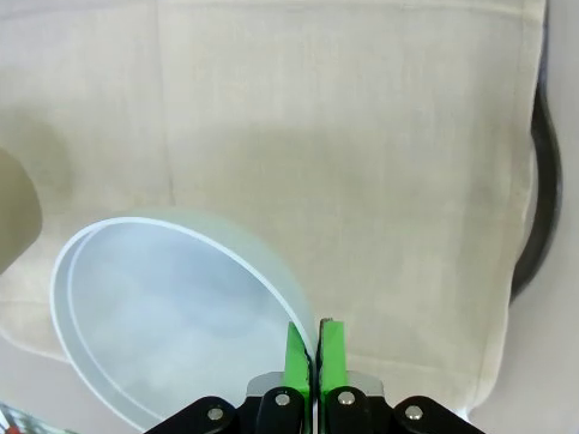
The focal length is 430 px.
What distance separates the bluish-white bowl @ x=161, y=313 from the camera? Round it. around 7 inches
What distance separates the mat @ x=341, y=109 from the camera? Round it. around 9 inches
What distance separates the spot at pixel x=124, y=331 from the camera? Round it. around 7 inches
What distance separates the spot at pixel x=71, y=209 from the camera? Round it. around 11 inches
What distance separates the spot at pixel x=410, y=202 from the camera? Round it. around 9 inches
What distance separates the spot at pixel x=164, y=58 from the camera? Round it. around 9 inches
